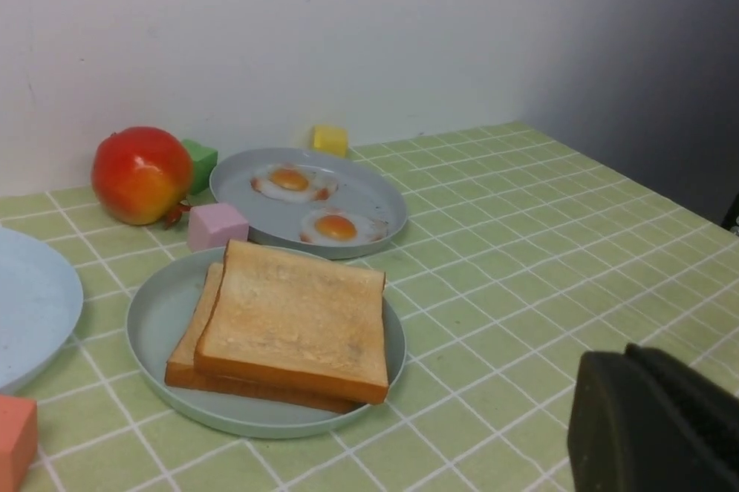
Compared to 0.02 m, is the lilac block wider? Answer in JSON.
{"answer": true}

What's nearer the camera in this picture, the lilac block or the toast plate at (257,418)? Answer in JSON.
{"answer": "toast plate"}

